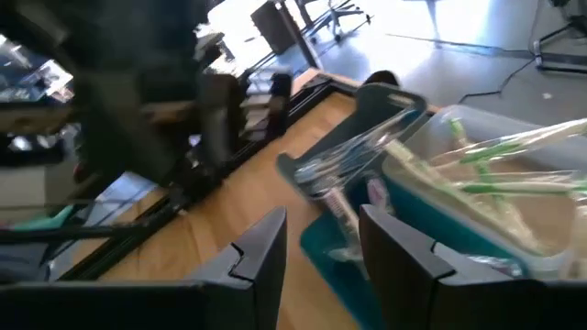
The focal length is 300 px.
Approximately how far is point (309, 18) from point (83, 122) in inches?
144.44

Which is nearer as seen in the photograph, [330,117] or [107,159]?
[107,159]

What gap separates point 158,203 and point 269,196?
0.986ft

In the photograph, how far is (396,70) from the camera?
7.379 ft

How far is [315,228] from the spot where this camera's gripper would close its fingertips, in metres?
0.239

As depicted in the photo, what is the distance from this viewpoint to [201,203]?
1.996 ft

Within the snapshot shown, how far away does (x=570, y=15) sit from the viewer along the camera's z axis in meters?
1.315

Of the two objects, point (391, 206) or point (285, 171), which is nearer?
point (391, 206)

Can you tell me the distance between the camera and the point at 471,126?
33.9 centimetres

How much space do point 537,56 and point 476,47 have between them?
0.423 m

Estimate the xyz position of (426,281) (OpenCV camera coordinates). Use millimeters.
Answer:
(27, 25, 62)

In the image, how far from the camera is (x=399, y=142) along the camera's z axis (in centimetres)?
35.1

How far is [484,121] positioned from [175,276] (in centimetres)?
50.2

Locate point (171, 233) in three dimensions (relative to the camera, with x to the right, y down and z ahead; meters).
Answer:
(-0.252, 0.135, 0.584)

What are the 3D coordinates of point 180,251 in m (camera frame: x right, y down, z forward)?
(-0.215, 0.156, 0.532)

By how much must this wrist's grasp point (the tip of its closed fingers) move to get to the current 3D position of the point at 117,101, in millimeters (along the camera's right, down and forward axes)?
(-108, -53, 49)

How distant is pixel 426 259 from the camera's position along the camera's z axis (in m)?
0.066

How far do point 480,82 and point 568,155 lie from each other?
1.744 meters

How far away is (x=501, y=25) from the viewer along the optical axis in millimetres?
1993

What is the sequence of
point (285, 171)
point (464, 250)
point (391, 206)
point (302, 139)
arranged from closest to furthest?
point (464, 250) → point (391, 206) → point (285, 171) → point (302, 139)

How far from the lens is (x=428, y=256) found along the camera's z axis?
6.7cm

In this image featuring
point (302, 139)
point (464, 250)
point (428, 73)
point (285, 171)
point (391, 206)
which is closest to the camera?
point (464, 250)

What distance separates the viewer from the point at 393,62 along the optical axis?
2.349 metres

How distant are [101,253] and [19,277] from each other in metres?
0.128

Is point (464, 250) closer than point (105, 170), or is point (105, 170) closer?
point (105, 170)

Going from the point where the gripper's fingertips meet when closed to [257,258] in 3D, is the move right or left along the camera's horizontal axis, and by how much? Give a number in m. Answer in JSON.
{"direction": "left", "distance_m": 0.020}

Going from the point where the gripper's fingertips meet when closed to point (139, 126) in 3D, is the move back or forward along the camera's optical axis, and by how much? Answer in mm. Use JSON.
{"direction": "forward", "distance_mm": 58}
